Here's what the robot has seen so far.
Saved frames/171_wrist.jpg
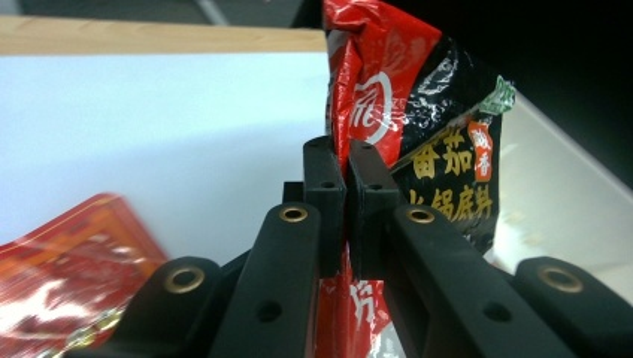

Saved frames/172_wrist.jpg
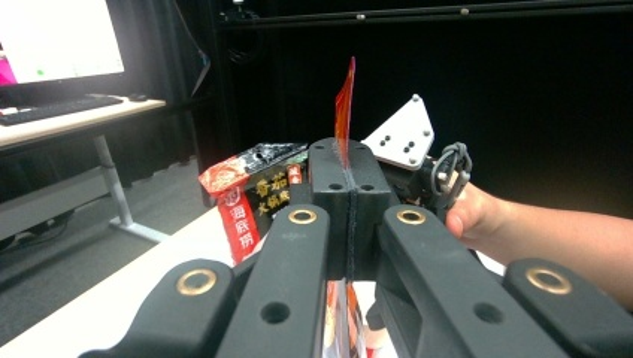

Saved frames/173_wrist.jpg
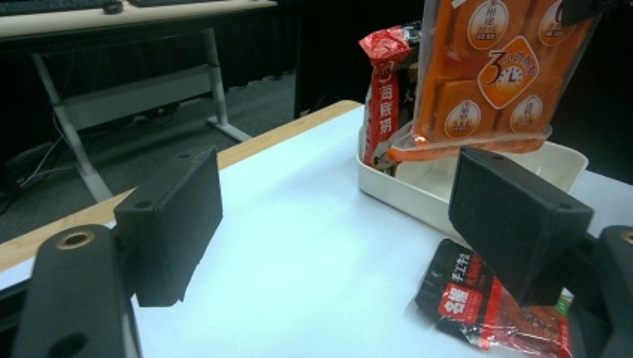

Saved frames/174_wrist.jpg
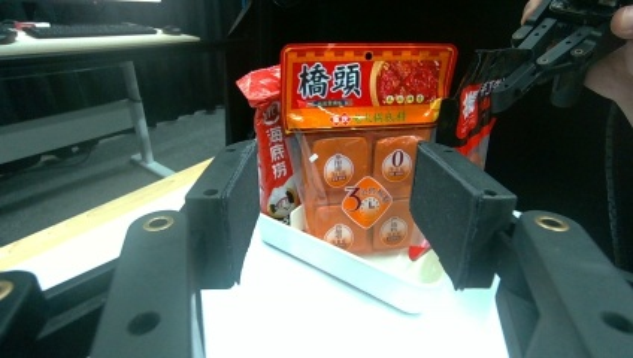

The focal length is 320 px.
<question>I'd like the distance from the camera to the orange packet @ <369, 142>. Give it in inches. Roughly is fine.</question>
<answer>approximately 14 inches</answer>
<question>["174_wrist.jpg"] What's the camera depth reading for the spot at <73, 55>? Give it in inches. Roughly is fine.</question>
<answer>approximately 37 inches</answer>
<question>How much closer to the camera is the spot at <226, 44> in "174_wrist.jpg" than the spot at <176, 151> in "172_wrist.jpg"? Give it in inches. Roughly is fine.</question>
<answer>49 inches</answer>
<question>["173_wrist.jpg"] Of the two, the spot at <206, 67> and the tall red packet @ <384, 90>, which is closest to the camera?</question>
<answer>the tall red packet @ <384, 90></answer>
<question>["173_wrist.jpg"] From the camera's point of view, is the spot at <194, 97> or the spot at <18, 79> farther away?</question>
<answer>the spot at <194, 97></answer>
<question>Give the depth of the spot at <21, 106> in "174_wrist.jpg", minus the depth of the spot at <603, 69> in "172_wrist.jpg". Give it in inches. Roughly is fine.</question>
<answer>28 inches</answer>
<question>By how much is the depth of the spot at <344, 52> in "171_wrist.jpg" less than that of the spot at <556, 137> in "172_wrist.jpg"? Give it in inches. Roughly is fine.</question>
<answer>34 inches</answer>
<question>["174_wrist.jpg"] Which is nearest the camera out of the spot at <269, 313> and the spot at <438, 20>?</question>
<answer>the spot at <269, 313></answer>
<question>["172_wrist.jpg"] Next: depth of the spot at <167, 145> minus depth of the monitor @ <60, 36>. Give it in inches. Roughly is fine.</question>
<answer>approximately 43 inches</answer>
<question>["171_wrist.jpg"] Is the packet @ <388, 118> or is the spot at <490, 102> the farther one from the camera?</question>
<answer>the spot at <490, 102></answer>
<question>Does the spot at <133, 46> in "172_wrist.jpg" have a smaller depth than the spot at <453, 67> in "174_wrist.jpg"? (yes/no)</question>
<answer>no</answer>
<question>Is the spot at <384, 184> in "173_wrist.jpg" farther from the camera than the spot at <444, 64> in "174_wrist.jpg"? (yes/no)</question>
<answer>yes</answer>
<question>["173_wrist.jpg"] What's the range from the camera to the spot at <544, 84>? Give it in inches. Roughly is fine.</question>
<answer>approximately 11 inches</answer>
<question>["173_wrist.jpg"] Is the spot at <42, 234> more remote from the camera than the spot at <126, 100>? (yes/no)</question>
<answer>no</answer>
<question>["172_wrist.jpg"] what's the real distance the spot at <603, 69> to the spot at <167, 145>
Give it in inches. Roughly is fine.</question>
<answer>approximately 99 inches</answer>
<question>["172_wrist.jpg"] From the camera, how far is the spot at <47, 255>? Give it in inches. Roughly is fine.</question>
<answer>approximately 65 inches</answer>
